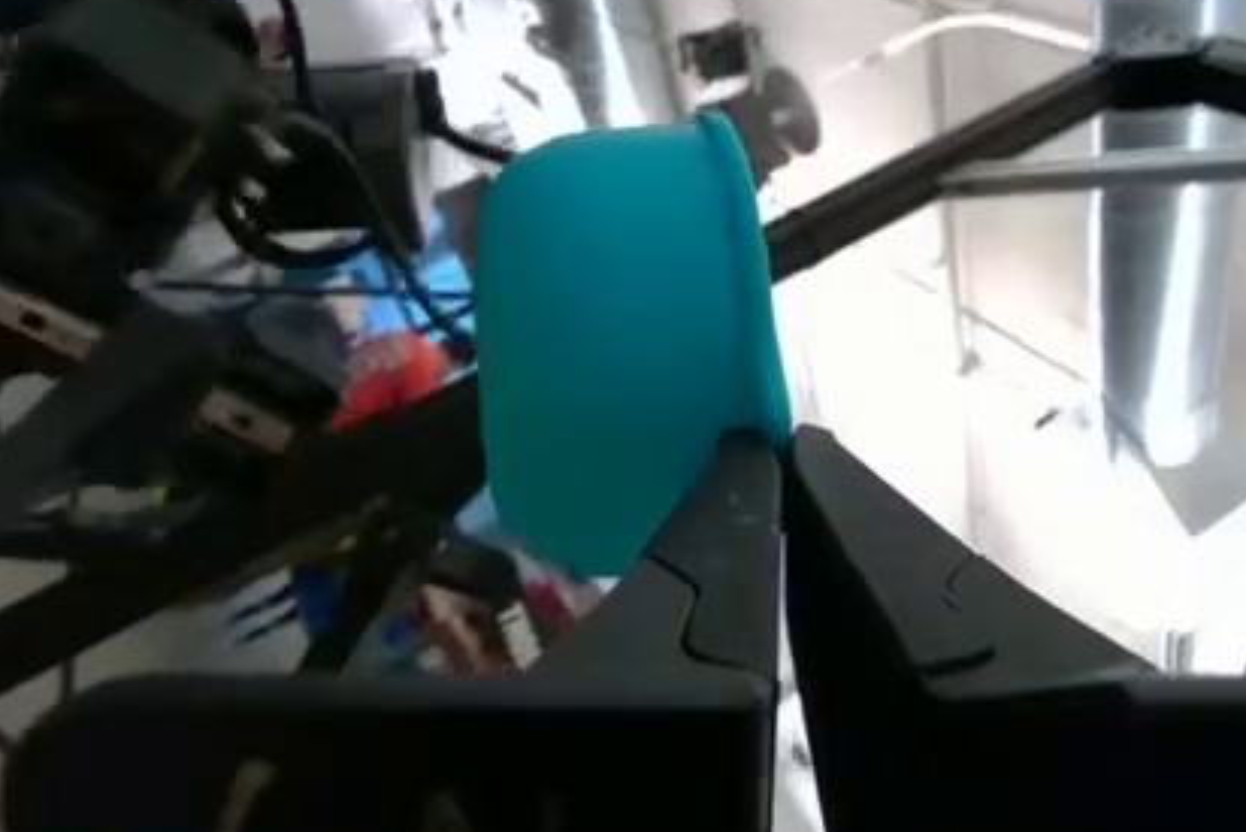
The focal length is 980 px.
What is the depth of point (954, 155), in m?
0.724
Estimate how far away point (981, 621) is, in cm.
6.4
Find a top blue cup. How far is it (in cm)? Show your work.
Pixel: (627, 334)
Edge pixels: (480, 369), (777, 327)
Apparent size = √((777 − 480)² + (369 − 327)²) = 300 px
Physical size ≈ 3.5 cm
Depth = focal length × physical size ÷ apparent size = 980 × 3.5 ÷ 300 = 11.4 cm
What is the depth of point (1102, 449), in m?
2.672
